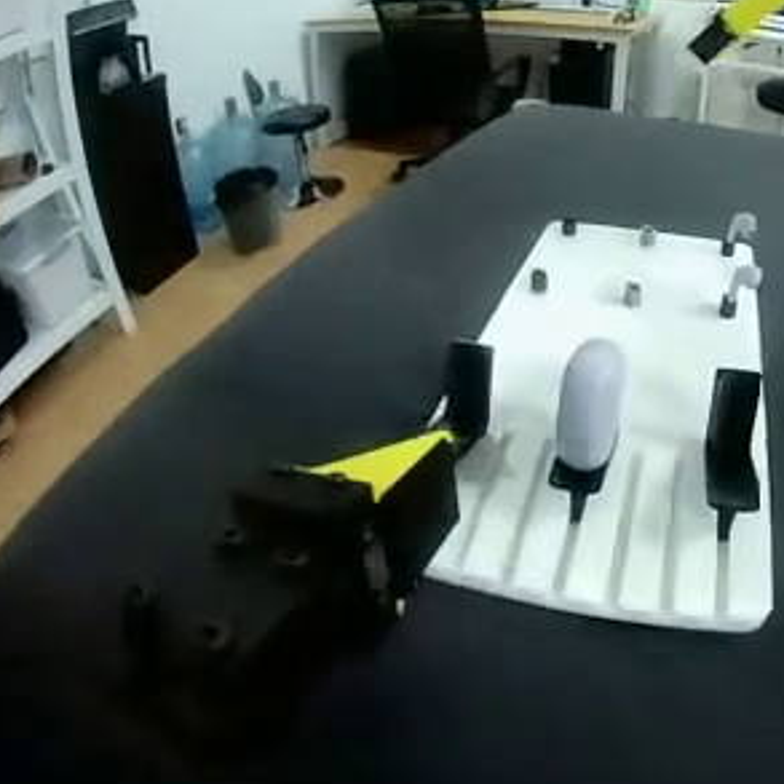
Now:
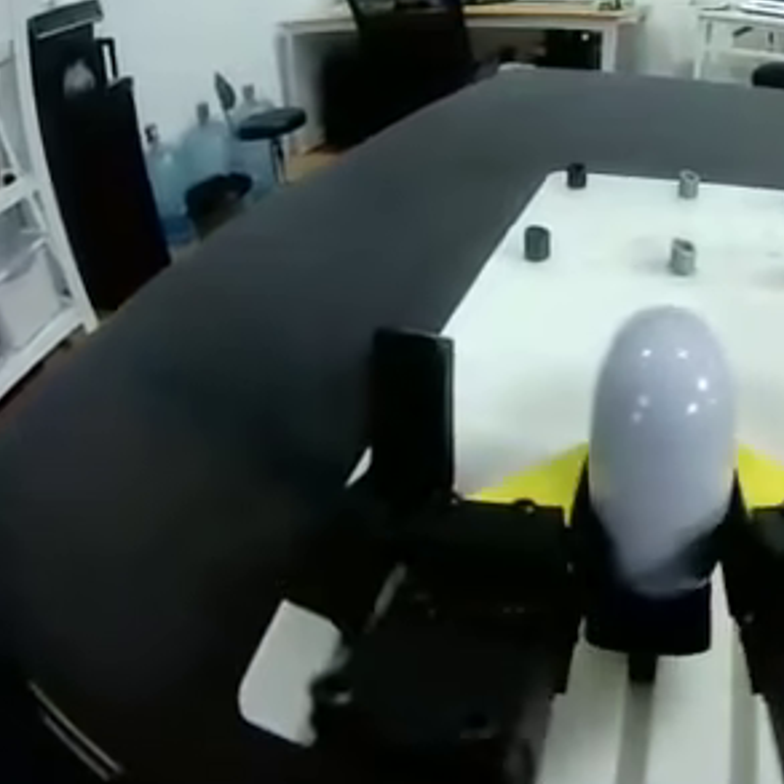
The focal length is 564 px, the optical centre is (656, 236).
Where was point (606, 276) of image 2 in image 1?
[583, 306]
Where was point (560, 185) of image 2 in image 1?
[556, 234]
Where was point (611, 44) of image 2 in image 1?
[624, 54]
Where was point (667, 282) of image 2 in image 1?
[621, 311]
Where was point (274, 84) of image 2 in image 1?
[298, 79]
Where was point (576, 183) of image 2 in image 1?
[568, 232]
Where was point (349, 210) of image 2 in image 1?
[403, 245]
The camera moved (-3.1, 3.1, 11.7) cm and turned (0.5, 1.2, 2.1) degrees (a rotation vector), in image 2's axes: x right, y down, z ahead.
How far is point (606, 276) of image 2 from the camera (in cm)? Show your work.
In image 1: (583, 306)
Lens distortion: small
With the camera's turn undone = (583, 306) rotated by (-0.5, -1.2, -2.1) degrees = (574, 314)
Disparity in y = 314 − 276 = 38 px
Pixels from centre = 314 − 236 = 78 px
Depth = (focal length × move down − pixels from centre × move ahead) / disparity = (564 × 3.1 − 78 × 11.7) / 38 = (1748.4 − 912.6) / 38 = 835.8 / 38 = 22.0 cm
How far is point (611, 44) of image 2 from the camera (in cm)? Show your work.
In image 1: (624, 54)
Lens distortion: too large to triangulate
Depth by eye ≈ 206.6 cm
